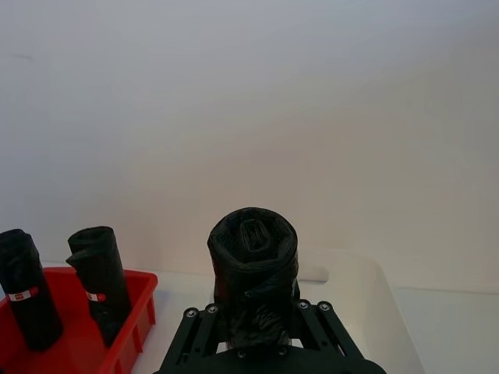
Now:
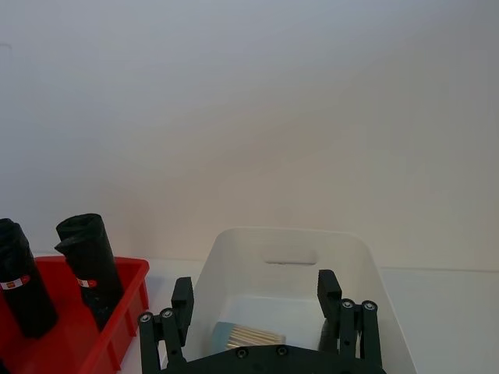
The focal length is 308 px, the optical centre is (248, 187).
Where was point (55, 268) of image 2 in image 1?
[63, 279]
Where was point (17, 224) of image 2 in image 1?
[28, 235]
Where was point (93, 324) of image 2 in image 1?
[100, 339]
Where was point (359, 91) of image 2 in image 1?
[373, 109]
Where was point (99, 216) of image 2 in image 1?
[111, 229]
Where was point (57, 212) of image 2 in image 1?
[65, 222]
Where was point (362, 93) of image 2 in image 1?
[376, 112]
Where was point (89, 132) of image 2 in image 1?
[101, 144]
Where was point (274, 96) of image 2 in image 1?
[288, 112]
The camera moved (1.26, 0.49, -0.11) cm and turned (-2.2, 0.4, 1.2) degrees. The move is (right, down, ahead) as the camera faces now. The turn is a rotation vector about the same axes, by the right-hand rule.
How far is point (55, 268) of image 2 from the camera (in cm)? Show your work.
Same point in image 1: (63, 279)
Lens distortion: small
With the camera's turn undone = (63, 279) rotated by (2.2, -0.4, -1.2) degrees = (64, 270)
Parallax in x = 64 - 55 = 9 px, too small to triangulate
Depth by eye ≈ 43.7 cm
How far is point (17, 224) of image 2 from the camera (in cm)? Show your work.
Same point in image 1: (28, 235)
Lens distortion: small
With the camera's turn undone = (28, 235) rotated by (2.2, -0.4, -1.2) degrees = (27, 228)
Parallax in x = 27 - 17 = 10 px
Pixels from centre = 27 - 248 = -221 px
Depth = (focal length * move right - pixels from centre * move ahead) / parallax = (308 * 1.26 - (-221) * (-0.11)) / 10 = (388.08 - 24.31) / 10 = 363.77 / 10 = 36.4 cm
